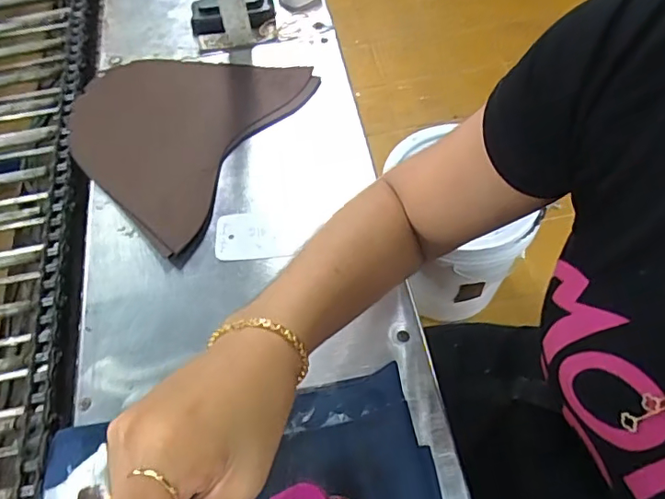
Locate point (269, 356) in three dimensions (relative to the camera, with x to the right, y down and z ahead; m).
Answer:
(-0.030, 0.051, 0.249)

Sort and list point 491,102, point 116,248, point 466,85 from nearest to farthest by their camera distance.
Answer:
point 491,102 → point 116,248 → point 466,85

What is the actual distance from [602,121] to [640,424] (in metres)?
0.146

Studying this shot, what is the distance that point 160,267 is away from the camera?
50.1cm

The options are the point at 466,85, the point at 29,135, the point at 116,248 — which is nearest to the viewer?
the point at 116,248

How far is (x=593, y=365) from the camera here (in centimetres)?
27.6

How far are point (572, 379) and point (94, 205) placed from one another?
1.551 feet

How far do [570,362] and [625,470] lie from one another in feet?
0.190

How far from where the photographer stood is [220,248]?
511 mm

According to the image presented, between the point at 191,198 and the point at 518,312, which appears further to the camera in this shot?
the point at 518,312

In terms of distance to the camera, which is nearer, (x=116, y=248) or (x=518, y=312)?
(x=116, y=248)

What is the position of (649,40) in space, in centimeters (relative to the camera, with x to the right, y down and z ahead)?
(13.4, -8.9, 22.4)

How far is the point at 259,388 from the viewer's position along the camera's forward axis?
0.774ft

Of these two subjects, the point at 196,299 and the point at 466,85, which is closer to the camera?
the point at 196,299

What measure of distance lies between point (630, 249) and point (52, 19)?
30.37 inches

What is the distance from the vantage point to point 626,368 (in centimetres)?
25.7

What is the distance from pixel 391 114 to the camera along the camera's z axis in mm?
1602

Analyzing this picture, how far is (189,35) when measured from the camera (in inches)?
26.93

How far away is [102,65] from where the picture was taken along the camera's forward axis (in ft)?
2.182

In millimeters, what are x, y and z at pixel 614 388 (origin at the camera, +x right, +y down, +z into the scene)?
(141, 70, 265)

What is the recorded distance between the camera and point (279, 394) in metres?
0.245

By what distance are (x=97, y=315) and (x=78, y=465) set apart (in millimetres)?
130

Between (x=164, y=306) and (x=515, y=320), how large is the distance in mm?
998
